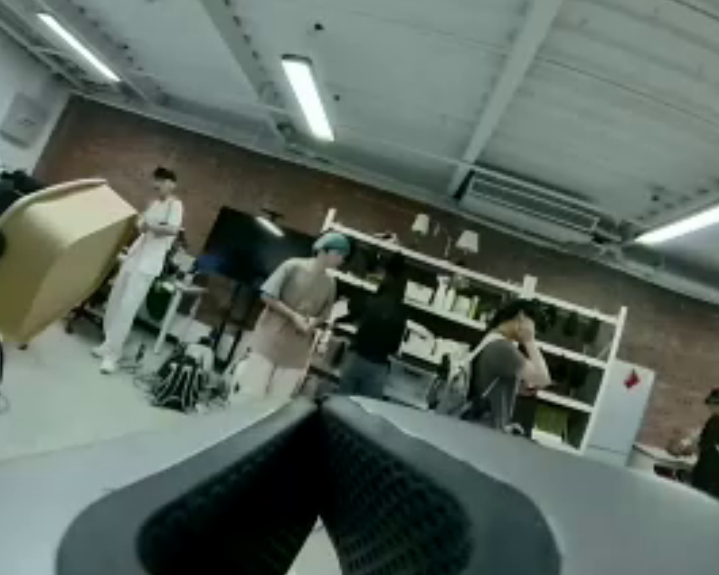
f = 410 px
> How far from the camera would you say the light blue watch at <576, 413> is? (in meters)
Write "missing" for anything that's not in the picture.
missing
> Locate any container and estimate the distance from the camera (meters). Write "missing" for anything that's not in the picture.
<52, 256>, 0.23 m
